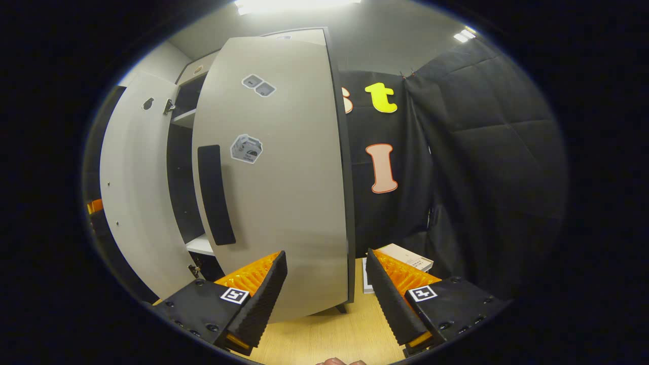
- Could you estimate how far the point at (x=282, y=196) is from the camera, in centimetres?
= 24.3
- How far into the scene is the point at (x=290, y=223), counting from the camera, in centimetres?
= 25.2
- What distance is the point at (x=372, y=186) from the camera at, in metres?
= 0.788
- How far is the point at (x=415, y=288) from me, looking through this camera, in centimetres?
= 6.4
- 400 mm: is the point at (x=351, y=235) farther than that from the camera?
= No.
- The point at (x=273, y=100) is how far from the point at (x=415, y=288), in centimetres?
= 30.7
